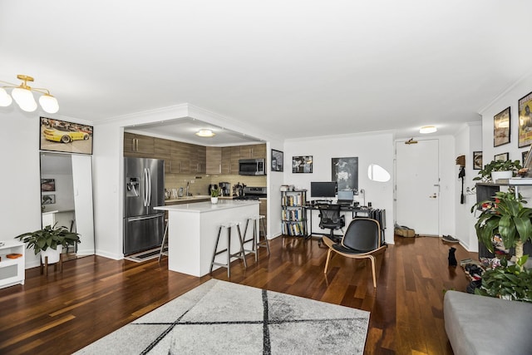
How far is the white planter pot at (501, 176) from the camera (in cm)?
261.7
